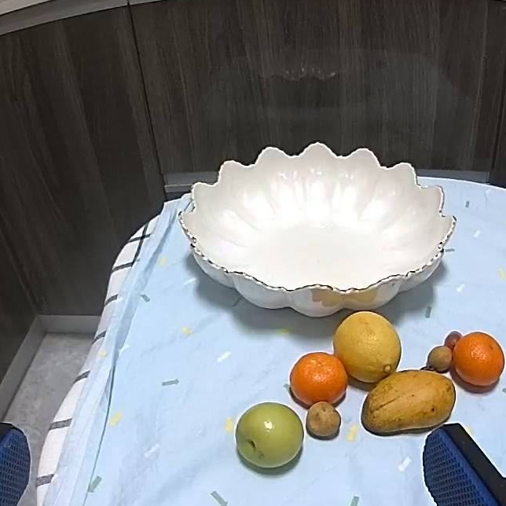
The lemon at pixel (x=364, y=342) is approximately 5 centimetres in width.
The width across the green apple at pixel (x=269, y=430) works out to 5 centimetres.
